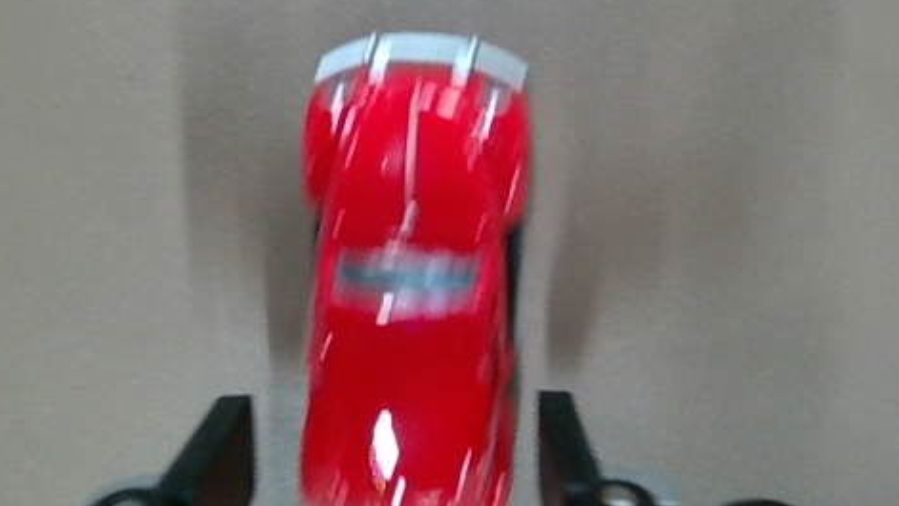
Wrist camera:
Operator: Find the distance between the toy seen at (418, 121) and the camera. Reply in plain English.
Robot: As far as I can tell, the toy seen at (418, 121) is 13.6 cm from the camera.
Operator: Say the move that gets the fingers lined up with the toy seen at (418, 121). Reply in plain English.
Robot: In the plane perpendicular to the gripper's axis, the tool must move to align with the toy seen at (418, 121) by 0.6 cm to the right and 6.9 cm up.
